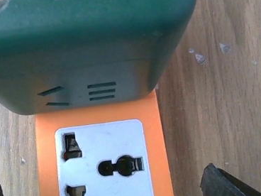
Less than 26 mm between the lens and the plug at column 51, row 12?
No
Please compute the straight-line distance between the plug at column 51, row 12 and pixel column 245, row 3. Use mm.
142 mm
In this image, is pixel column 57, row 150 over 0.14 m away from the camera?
No
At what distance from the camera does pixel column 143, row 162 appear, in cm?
10.1 cm
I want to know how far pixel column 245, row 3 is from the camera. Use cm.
16.2 cm
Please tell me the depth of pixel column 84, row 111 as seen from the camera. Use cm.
10.3 cm
